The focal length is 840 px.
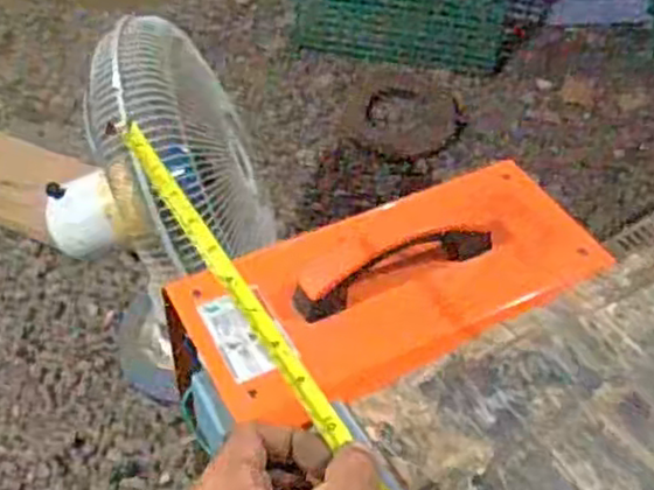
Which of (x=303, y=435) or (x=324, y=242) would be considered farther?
(x=324, y=242)

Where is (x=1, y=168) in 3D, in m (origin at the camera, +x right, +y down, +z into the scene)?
(-0.626, -0.147, 1.585)

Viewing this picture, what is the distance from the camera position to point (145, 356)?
1.35 metres

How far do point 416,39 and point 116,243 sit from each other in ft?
3.16

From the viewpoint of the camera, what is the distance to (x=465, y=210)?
2.733ft

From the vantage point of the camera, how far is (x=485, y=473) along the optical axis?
41.5 centimetres

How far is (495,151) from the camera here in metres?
1.74

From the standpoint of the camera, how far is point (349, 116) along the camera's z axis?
1.71 metres

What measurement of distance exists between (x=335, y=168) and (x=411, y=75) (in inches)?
12.82

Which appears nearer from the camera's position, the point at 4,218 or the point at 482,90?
the point at 4,218

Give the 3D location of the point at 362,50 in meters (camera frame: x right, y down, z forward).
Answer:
(0.076, -0.419, 1.803)

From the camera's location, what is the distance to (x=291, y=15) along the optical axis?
1841 mm

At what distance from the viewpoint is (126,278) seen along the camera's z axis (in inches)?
56.31

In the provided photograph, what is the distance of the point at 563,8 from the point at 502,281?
47.64 inches

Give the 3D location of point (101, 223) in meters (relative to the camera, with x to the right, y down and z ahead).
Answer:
(-0.296, -0.028, 1.085)

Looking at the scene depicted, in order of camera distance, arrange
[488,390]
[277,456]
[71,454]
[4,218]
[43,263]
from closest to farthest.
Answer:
[277,456]
[488,390]
[71,454]
[43,263]
[4,218]

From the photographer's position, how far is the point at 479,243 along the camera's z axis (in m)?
0.80

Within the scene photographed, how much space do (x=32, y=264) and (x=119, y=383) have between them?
0.29 m

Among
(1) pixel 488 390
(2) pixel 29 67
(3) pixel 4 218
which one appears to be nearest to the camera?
(1) pixel 488 390

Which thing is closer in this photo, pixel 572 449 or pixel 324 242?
pixel 572 449

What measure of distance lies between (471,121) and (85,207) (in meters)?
0.96

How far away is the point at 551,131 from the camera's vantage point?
1762 millimetres

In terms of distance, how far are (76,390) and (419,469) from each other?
3.354 feet
